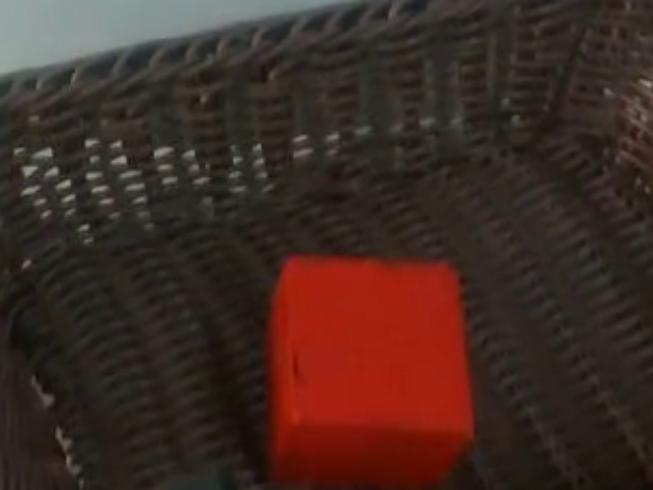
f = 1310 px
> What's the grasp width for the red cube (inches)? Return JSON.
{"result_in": 2.0}
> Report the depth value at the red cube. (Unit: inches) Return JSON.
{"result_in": 13.6}
